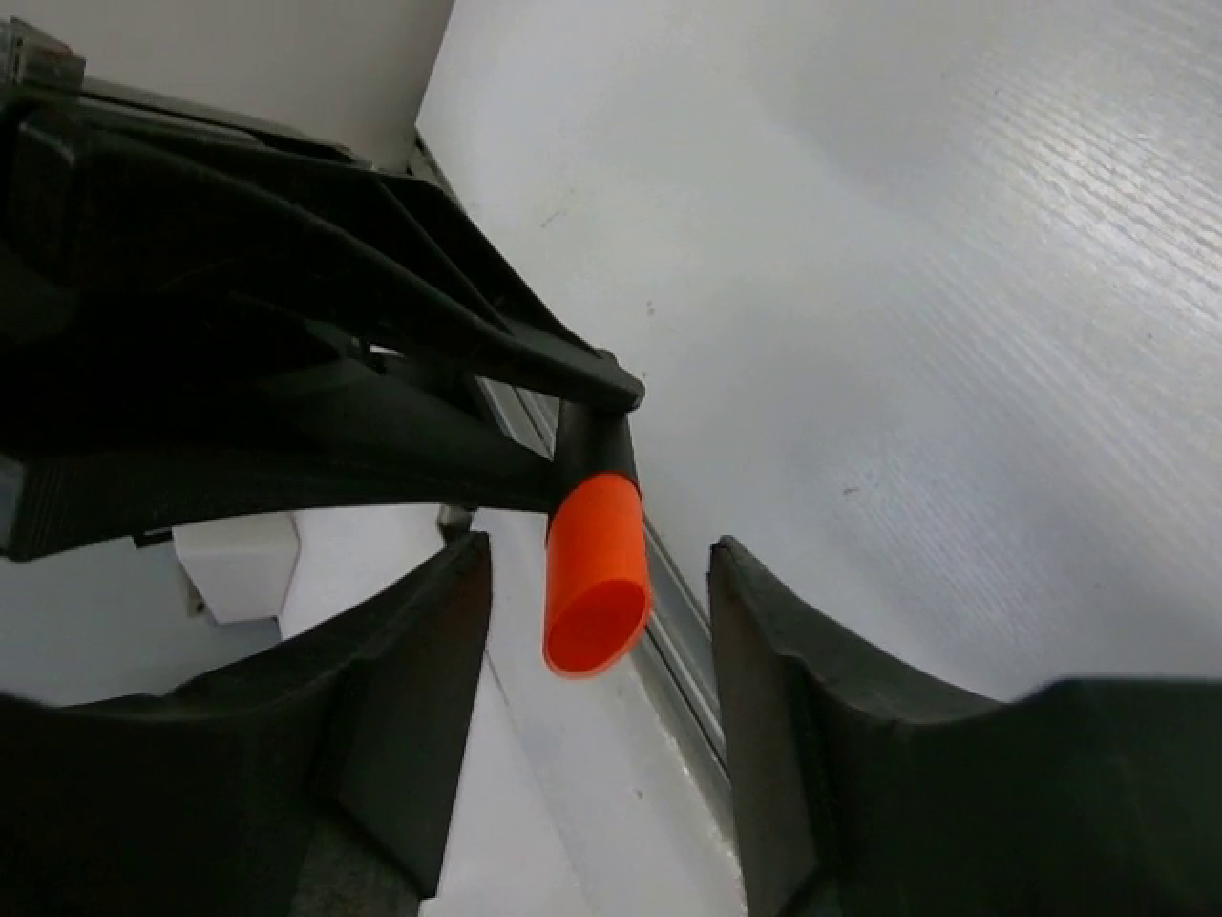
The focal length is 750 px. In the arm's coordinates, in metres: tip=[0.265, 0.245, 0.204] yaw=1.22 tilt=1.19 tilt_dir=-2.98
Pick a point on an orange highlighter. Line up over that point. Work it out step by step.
Orange highlighter: at (596, 612)
Where the gripper would land: (598, 549)
Error right in the picture ≈ 0.014 m
Error up in the picture ≈ -0.010 m
Picture right, in the arm's axes = (cos(yaw), sin(yaw)) = (cos(1.22), sin(1.22)) = (0.344, 0.939)
Picture up, in the arm's axes = (-sin(yaw), cos(yaw)) = (-0.939, 0.344)
Move = error right × picture right + error up × picture up = 0.014 × (0.344, 0.939) + (-0.010) × (-0.939, 0.344) = (0.014, 0.010) m
Target = tip + move = (0.265, 0.245) + (0.014, 0.010) = (0.279, 0.255) m
Distance to move = √(0.014² + 0.010²) = 0.017 m
Lined up before moving (within 0.02 m)? 0.017 < 0.02, so yes
